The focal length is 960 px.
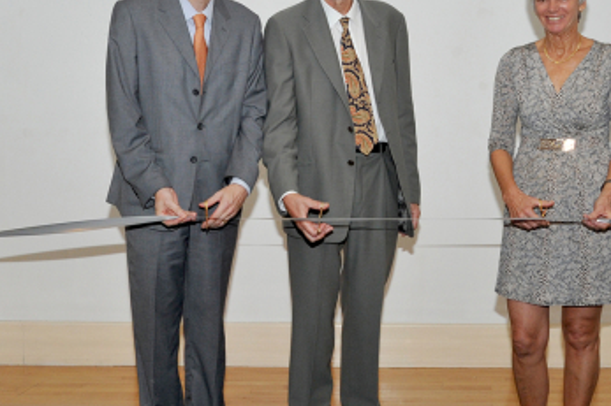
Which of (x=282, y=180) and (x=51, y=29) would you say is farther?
(x=51, y=29)

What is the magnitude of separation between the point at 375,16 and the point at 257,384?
1.92 meters

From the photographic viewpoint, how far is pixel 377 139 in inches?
133

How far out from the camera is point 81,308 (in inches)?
192

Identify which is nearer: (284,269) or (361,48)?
(361,48)

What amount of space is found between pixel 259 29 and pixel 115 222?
2.67ft

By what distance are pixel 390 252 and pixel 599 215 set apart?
0.77 meters

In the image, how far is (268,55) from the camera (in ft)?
10.9

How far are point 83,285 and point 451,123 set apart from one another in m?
2.00

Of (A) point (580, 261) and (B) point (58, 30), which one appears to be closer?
(A) point (580, 261)

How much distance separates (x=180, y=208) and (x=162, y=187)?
3.6 inches

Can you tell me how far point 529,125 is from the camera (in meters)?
3.21

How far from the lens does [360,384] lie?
353 cm

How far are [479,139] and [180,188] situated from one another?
78.9 inches

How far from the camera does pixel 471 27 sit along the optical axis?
458 cm

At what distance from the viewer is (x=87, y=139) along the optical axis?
4780 mm

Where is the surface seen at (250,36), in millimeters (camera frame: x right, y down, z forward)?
(-185, -568, 3240)

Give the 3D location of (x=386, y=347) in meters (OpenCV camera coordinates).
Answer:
(0.40, 0.72, 4.78)

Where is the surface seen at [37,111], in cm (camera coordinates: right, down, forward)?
(-131, -45, 477)

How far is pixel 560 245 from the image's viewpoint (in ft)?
10.2

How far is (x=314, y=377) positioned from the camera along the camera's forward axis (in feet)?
11.1
